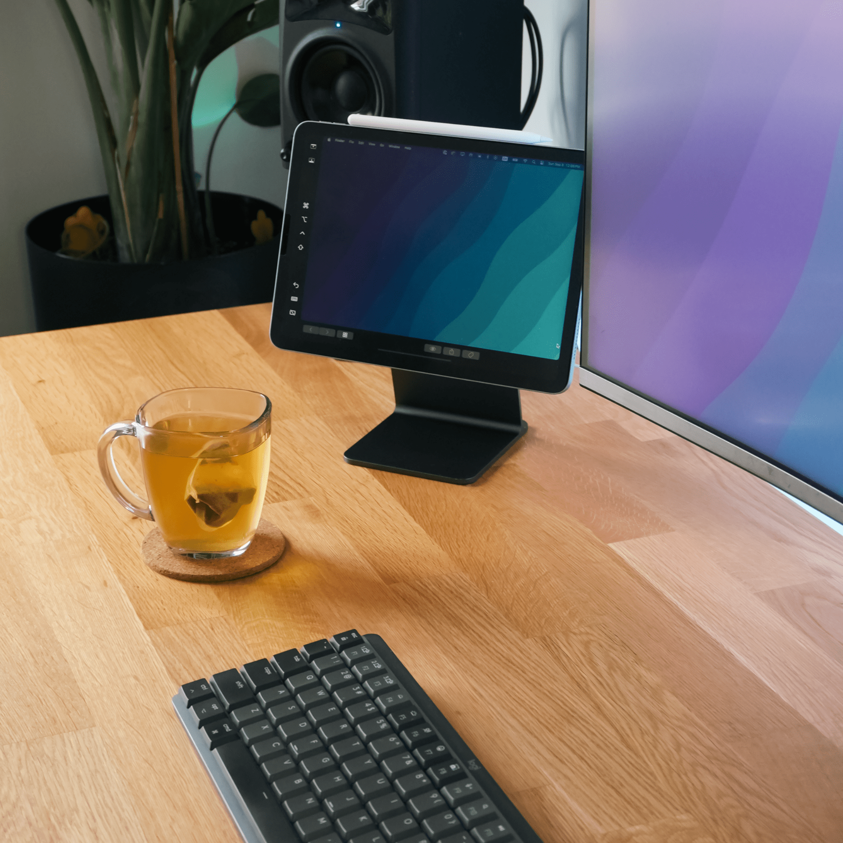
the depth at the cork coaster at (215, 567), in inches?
38.1

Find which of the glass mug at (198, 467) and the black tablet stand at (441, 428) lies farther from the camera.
black tablet stand

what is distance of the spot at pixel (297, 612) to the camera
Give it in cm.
93.6

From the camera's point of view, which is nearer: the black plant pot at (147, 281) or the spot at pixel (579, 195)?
spot at pixel (579, 195)

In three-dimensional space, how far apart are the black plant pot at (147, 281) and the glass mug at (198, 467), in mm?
983

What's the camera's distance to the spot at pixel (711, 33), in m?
0.931

